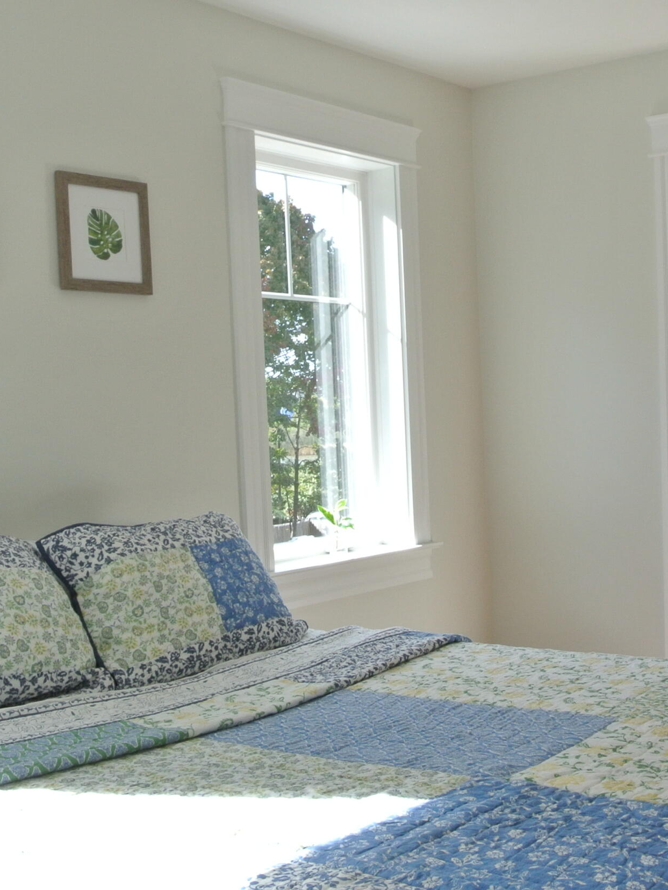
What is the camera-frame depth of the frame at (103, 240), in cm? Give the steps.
Opposite edges: (102, 176), (102, 291)
Actual size across the view ≈ 30.4 cm
Apparent size = 291 - 176 = 115 px
Focal length ≈ 1210 px
Depth = focal length * actual size / apparent size = 1210 * 30.4 / 115 = 319.9 cm
